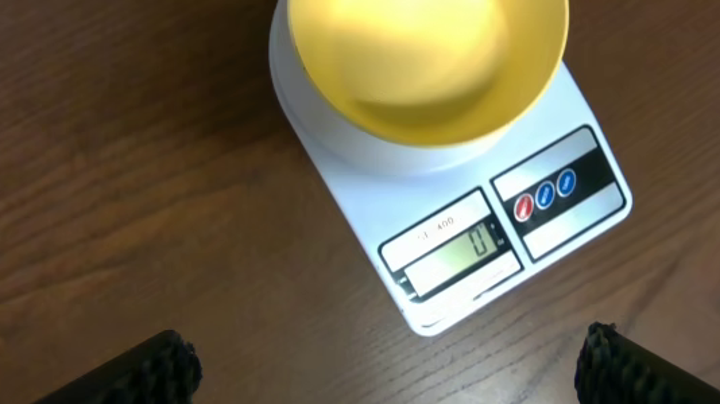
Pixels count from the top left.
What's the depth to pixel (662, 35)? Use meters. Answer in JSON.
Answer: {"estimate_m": 0.265}
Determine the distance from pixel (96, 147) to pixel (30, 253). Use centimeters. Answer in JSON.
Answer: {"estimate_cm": 7.0}
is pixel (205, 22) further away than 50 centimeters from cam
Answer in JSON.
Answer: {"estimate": false}
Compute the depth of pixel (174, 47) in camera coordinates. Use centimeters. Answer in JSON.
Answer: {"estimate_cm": 26.4}
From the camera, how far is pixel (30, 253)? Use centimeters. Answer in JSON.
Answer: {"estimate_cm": 25.9}
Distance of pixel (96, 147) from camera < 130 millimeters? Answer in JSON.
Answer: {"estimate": false}
